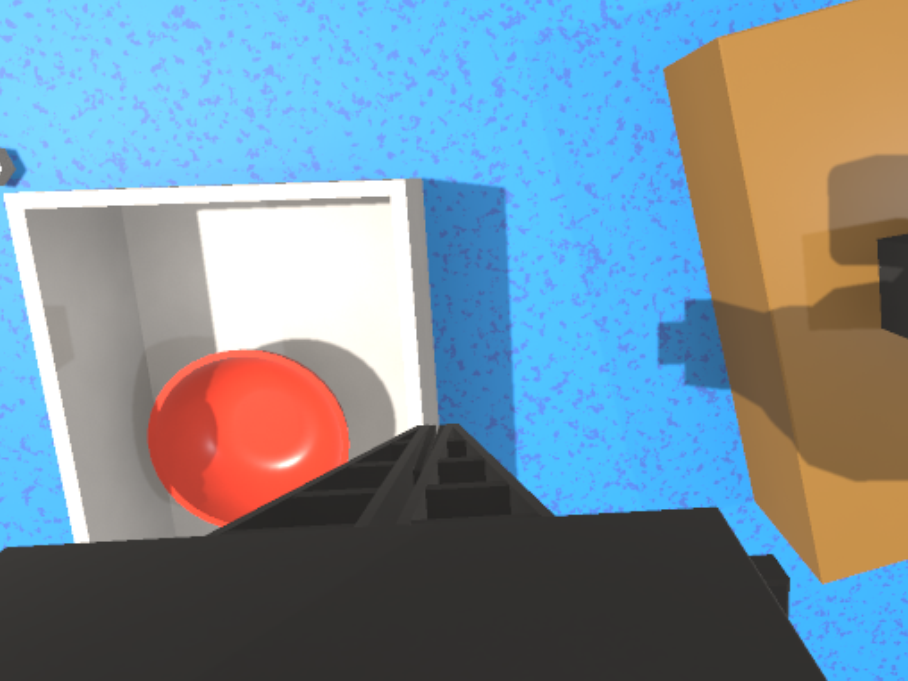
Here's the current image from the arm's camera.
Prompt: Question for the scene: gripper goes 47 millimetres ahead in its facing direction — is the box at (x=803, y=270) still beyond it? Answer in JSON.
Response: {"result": true}

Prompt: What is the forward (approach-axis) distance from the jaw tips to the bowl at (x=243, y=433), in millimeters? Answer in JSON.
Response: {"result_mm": 165}

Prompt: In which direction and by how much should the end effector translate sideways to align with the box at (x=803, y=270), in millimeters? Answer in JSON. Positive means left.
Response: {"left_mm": -122}

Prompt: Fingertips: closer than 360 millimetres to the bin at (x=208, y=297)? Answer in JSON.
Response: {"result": true}

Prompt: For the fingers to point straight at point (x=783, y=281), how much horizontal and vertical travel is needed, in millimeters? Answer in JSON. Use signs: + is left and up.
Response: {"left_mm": -115, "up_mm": 21}

